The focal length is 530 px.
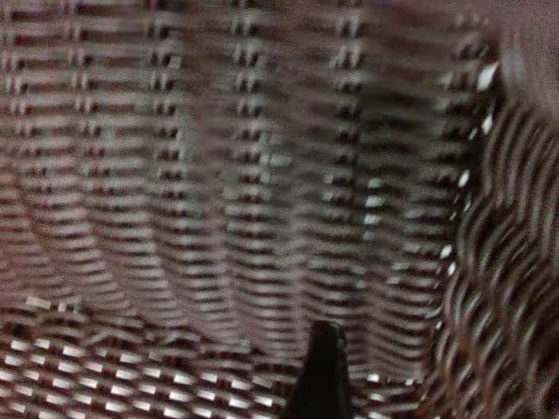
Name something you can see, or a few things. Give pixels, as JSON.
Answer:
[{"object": "black basket", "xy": [217, 174]}]

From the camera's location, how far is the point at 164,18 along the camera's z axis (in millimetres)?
140

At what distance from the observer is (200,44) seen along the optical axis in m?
0.141

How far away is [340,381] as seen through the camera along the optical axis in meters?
0.098

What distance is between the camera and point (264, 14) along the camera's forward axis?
0.132 metres

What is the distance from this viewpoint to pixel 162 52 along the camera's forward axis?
14.5 cm

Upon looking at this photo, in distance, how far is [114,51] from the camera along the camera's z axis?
14.9cm
